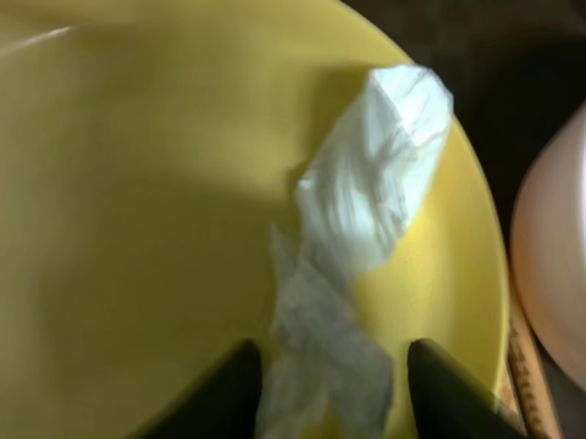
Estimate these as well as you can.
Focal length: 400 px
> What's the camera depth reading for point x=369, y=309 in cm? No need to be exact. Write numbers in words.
twelve centimetres
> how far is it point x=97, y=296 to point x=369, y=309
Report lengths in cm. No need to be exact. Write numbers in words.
eight centimetres
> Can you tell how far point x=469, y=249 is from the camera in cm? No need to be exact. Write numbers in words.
eleven centimetres
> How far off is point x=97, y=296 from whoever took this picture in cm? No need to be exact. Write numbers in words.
twelve centimetres
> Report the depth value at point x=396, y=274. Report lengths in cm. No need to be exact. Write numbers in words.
twelve centimetres
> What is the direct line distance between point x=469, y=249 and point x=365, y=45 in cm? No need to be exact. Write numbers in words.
seven centimetres
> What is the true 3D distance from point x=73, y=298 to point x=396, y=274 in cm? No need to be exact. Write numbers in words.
nine centimetres
